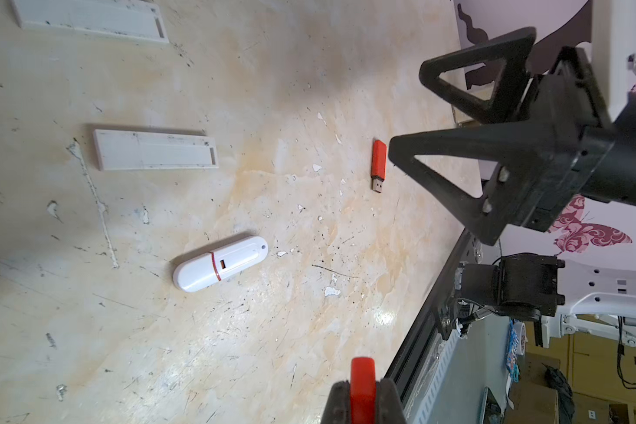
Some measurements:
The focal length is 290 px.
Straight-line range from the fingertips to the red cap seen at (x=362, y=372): 8mm.
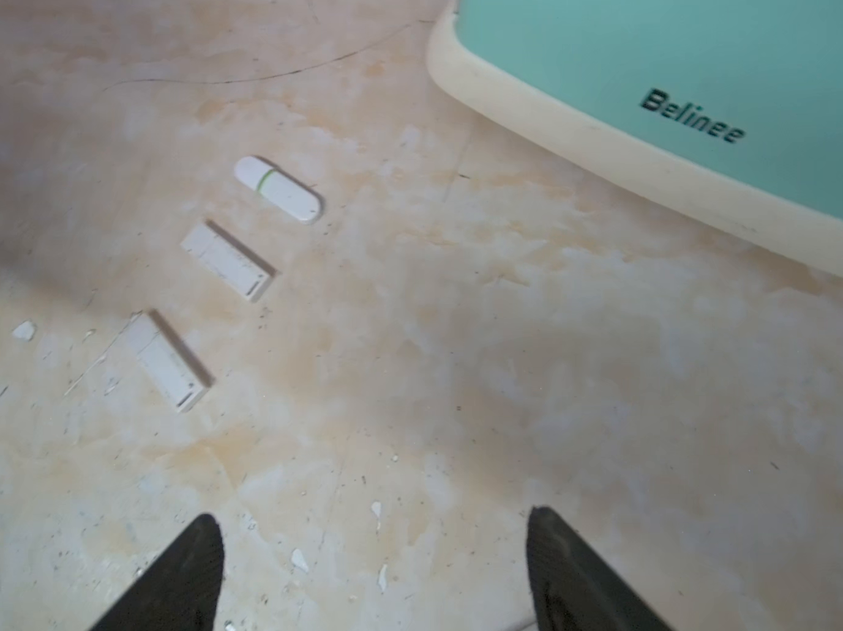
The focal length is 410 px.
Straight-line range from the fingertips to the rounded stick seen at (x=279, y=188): 202mm.
